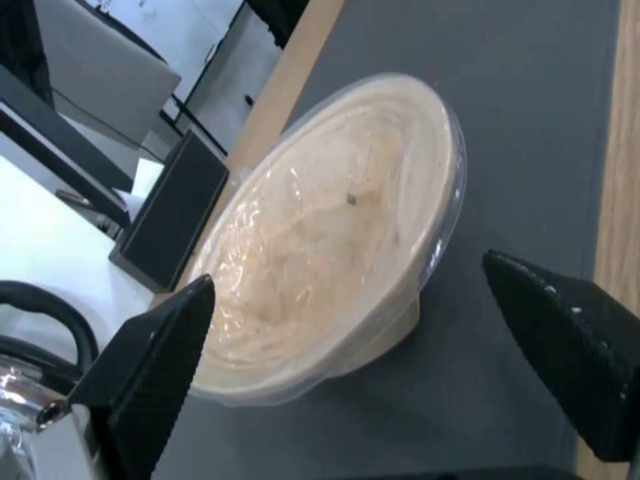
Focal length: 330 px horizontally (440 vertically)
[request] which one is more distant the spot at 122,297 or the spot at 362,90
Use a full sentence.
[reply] Depth comparison of the spot at 122,297 and the spot at 362,90: the farther is the spot at 122,297.
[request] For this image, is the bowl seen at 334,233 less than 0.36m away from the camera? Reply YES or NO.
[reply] YES
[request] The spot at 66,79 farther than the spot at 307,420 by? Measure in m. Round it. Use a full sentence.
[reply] The spot at 66,79 is farther from the camera than the spot at 307,420 by 1.18m.
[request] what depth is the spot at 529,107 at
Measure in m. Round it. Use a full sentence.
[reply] In camera coordinates, the spot at 529,107 has a depth of 0.18m.
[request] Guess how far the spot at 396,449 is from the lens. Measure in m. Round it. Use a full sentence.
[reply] Measured from the camera, the spot at 396,449 is 0.15m away.
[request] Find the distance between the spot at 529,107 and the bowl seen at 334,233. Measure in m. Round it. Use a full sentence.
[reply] The distance of the spot at 529,107 from the bowl seen at 334,233 is about 0.12m.
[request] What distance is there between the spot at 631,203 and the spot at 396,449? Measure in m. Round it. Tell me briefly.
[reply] Straight-line distance, the spot at 631,203 to the spot at 396,449: 0.12m.
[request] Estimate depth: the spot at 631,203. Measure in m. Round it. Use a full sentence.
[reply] As far as I can tell, the spot at 631,203 is 0.13m from the camera.
